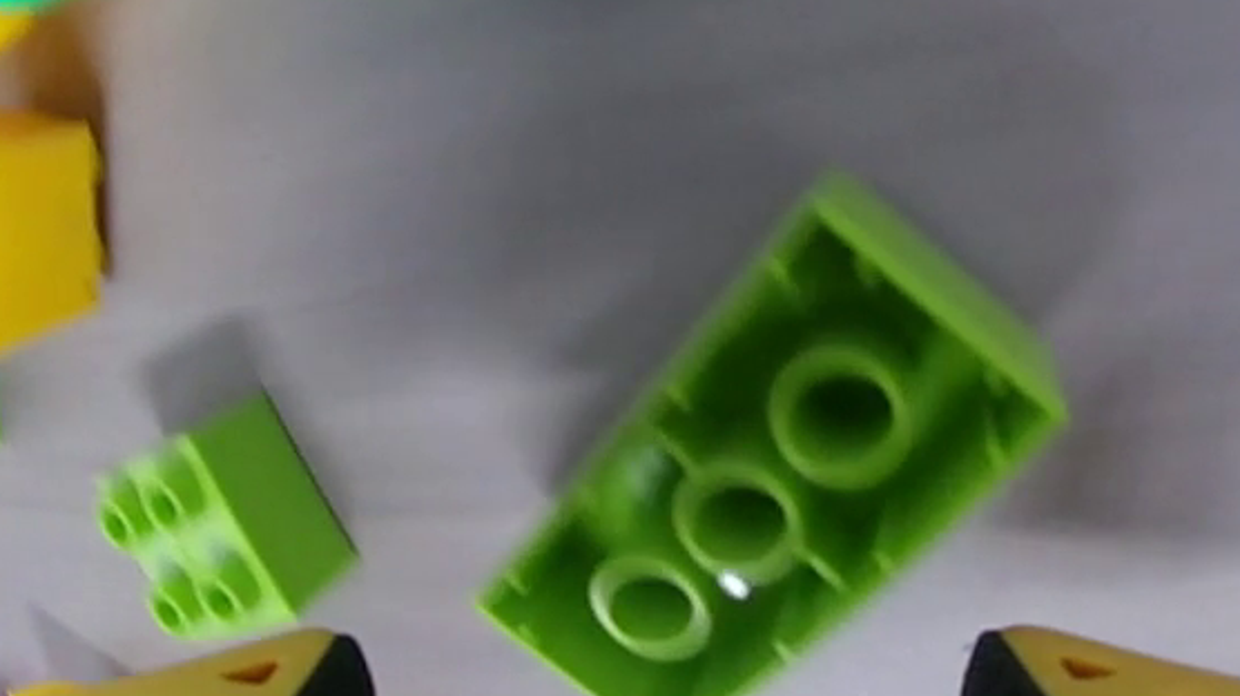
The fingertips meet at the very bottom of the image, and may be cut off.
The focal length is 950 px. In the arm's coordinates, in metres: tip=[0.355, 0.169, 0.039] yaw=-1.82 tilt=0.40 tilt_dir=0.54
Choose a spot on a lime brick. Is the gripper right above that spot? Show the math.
Lime brick: at (779, 496)
Spot straight below the gripper: (723, 647)
Error right in the image ≈ 0.005 m
Error up in the image ≈ 0.021 m
Image right, in the arm's axes = (cos(yaw), sin(yaw)) = (cos(-1.82), sin(-1.82)) = (-0.247, -0.969)
Image up, in the arm's axes = (-sin(yaw), cos(yaw)) = (0.969, -0.247)
Move = error right × image right + error up × image up = 0.005 × (-0.247, -0.969) + 0.021 × (0.969, -0.247) = (0.019, -0.010) m
New position = tip + move = (0.355, 0.169) + (0.019, -0.010) = (0.374, 0.159) m
Distance to move = √(0.019² + (-0.010)²) = 0.021 m
Lined up (within 0.02 m)? 0.021 ≥ 0.02, so no
